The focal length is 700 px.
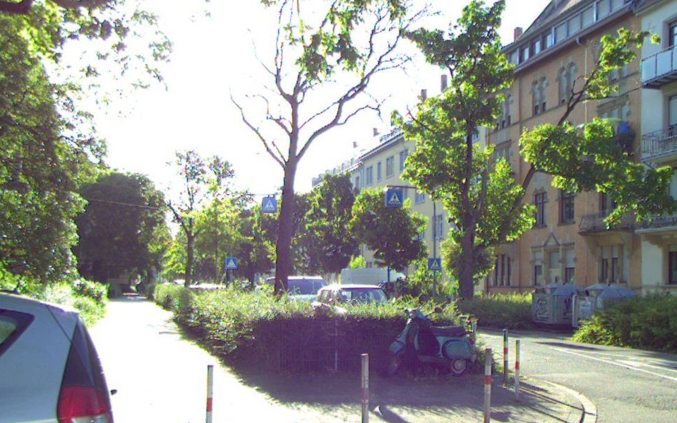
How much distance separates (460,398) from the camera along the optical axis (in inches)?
365

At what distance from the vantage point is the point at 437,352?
1134 centimetres

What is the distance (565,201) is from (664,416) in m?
33.9

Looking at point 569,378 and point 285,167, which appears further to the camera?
point 285,167

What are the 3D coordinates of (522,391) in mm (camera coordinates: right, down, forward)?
(2715, 2546, 10148)

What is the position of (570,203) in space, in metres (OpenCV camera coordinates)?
(13.13, -0.36, 39.87)

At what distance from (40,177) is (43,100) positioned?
109 inches

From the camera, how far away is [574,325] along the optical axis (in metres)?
22.7

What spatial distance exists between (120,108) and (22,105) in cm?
309

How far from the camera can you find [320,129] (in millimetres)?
16044

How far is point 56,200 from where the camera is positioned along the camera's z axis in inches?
649

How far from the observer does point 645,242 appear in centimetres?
3398

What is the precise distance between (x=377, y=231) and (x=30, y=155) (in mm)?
21962

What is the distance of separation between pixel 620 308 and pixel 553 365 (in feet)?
25.3

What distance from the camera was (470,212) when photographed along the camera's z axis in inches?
1197

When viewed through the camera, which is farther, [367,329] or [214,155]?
[214,155]

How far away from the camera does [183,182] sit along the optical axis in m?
41.5

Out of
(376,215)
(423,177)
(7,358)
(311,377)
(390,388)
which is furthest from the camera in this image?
(376,215)

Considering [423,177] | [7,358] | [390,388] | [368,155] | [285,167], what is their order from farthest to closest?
[368,155] > [423,177] > [285,167] > [390,388] > [7,358]

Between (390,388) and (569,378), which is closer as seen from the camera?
(390,388)

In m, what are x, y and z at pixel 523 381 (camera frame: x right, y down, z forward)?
(2.95, 2.61, 11.03)

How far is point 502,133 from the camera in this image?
155ft

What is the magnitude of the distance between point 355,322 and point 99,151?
11.5 m
